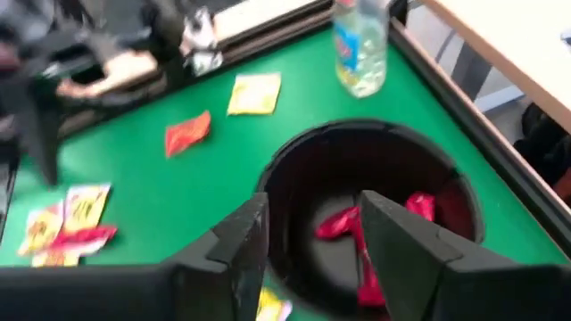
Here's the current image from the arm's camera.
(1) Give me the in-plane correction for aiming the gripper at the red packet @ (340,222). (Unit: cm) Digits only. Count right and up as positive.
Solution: [+5, -13]
